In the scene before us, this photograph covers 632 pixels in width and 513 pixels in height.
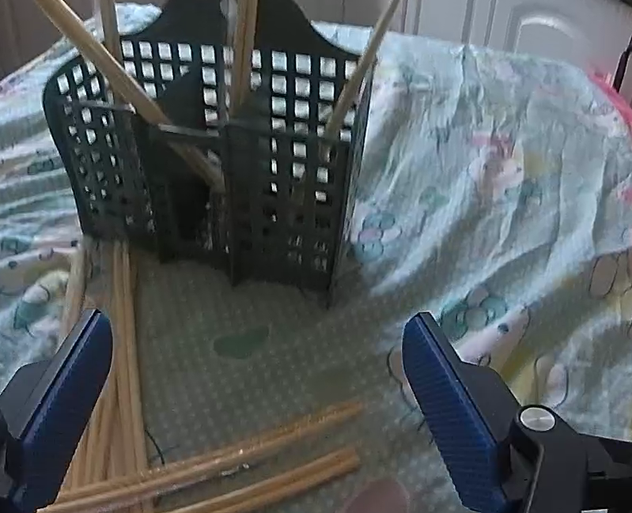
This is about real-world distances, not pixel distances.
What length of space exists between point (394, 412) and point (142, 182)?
0.603 feet

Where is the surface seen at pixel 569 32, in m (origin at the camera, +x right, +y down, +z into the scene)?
(0.426, -0.343, 0.652)

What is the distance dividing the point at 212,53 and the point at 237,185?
0.094 metres

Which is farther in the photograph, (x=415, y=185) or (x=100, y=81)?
(x=415, y=185)

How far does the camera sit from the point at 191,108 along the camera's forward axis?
0.279m

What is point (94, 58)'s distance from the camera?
0.631 feet

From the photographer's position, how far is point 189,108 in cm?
27.8

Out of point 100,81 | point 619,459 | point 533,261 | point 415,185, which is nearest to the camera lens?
point 619,459

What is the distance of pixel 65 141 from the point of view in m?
0.253

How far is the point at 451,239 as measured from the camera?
0.324 meters

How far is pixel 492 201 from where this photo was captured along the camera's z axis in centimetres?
35.7

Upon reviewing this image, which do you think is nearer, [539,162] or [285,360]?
[285,360]

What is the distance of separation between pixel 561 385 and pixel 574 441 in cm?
19.5

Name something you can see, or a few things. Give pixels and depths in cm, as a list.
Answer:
- dark lattice-walled plastic basket [213,160]: 24.6 cm

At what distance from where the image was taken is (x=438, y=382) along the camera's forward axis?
0.106 metres

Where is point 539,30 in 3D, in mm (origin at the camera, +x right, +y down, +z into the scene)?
(406, -378, 722)

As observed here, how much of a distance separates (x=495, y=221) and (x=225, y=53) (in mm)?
222

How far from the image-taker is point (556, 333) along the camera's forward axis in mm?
267
